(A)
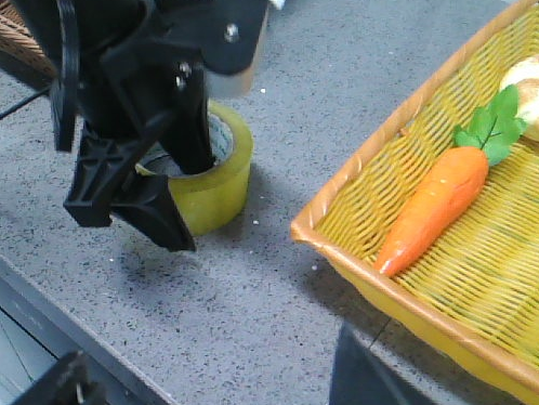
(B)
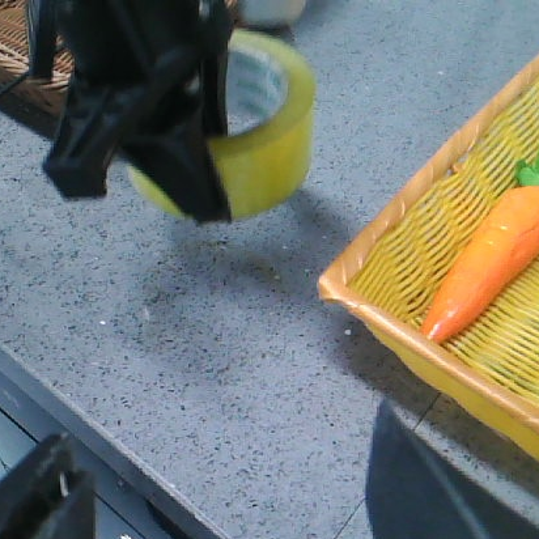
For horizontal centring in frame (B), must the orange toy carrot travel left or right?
left
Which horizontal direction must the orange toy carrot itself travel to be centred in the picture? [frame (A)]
left
